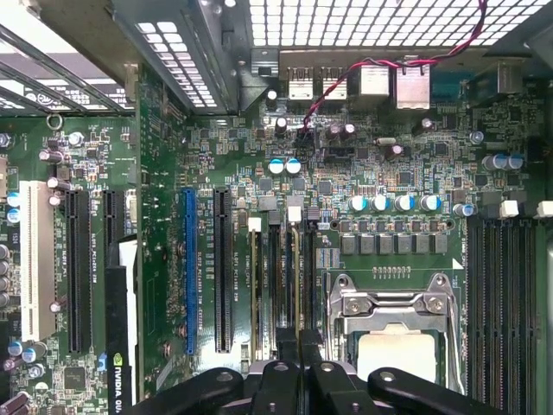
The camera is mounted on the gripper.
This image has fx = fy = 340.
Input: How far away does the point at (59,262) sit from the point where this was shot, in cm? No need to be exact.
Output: 19 cm from the camera.
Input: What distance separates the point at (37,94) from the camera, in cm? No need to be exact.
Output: Roughly 16 cm.
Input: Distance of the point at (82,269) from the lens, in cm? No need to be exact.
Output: Somewhere near 19 cm.
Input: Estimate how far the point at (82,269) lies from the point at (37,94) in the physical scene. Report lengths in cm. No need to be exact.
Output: It's about 9 cm.
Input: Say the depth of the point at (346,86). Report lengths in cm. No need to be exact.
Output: I'd estimate 18 cm.
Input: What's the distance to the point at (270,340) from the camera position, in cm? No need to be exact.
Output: Depth: 19 cm.
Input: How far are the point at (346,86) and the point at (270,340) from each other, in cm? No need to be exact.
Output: Somewhere around 14 cm.
